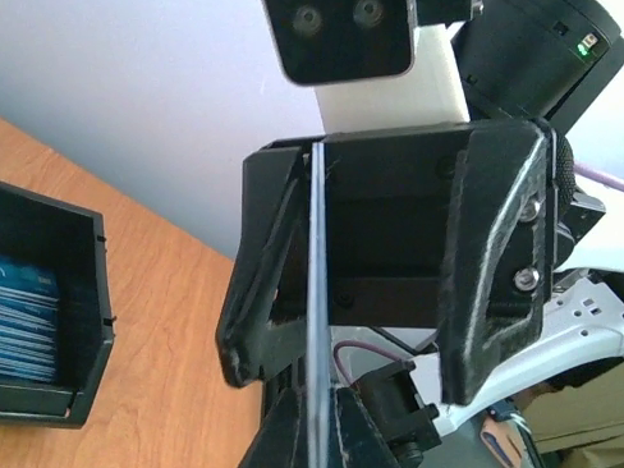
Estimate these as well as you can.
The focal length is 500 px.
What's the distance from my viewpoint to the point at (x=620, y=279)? 0.427 m
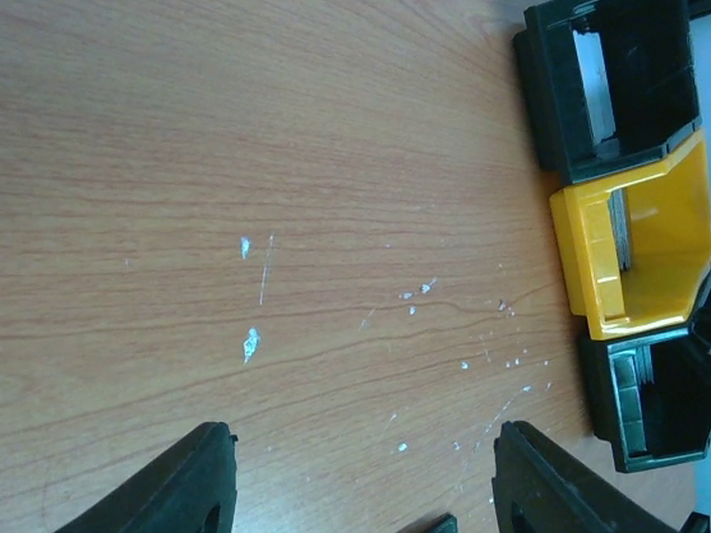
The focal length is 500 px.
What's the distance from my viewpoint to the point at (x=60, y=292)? 0.152 m
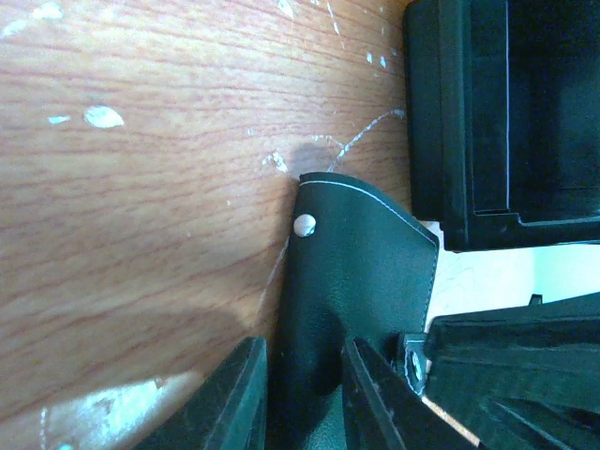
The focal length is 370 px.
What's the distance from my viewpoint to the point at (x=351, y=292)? 0.100 m
